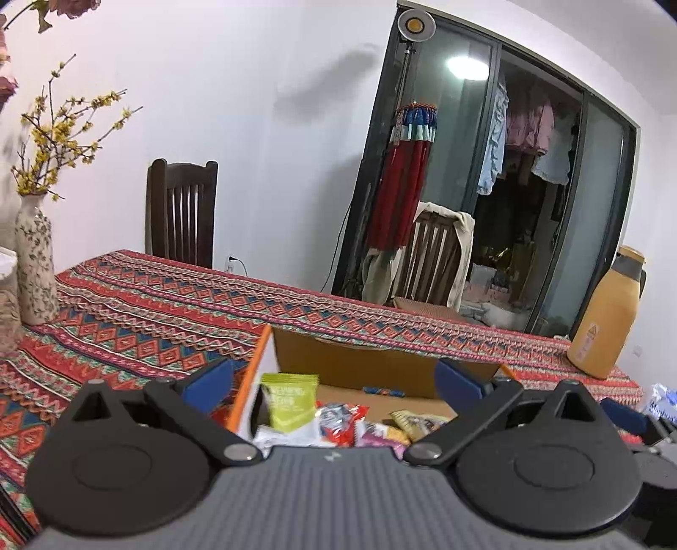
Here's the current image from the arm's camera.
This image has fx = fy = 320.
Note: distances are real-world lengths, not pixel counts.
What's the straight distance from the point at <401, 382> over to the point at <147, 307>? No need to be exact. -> 0.42 meters
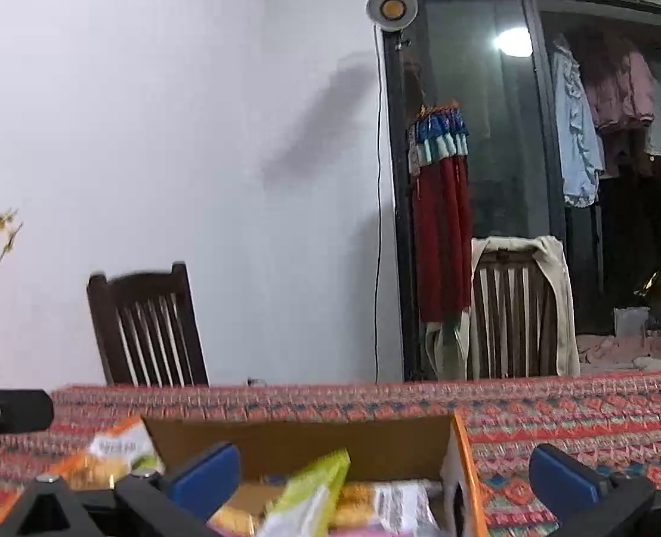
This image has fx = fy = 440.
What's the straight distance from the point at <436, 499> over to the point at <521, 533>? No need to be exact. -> 0.08 meters
